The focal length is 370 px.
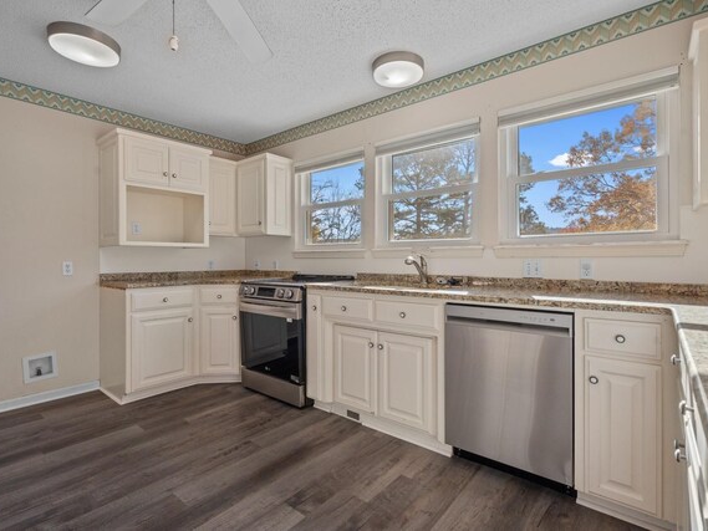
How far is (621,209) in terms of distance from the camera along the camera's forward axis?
215 cm

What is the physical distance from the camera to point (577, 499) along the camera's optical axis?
5.59ft

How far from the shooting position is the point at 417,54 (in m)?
2.44

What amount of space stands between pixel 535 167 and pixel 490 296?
43.5 inches

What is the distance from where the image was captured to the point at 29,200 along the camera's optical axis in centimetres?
295

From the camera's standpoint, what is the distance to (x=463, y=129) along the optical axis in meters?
2.67

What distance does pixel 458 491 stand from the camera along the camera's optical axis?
1.80 m

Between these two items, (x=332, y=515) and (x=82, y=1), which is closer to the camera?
(x=332, y=515)

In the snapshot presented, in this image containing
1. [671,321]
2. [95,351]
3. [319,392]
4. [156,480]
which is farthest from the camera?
[95,351]

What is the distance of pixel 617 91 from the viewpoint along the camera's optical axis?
6.84 ft

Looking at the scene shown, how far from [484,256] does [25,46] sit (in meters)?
3.26

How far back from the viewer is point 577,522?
1.57 meters

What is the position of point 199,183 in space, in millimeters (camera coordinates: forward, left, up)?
(3551, 1457, 776)

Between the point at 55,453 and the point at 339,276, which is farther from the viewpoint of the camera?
the point at 339,276

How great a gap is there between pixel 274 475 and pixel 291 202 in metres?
2.61

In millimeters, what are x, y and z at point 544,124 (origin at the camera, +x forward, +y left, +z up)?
(2415, -1245, 920)

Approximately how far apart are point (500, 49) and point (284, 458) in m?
2.84

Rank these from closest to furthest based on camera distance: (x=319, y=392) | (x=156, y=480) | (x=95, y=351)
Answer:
(x=156, y=480) < (x=319, y=392) < (x=95, y=351)

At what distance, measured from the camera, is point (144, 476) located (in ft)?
6.40

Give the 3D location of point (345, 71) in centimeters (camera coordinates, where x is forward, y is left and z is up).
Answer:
(268, 6, 139)

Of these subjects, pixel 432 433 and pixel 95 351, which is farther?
pixel 95 351

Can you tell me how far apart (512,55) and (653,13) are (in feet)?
2.41

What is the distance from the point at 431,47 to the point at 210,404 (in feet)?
9.80
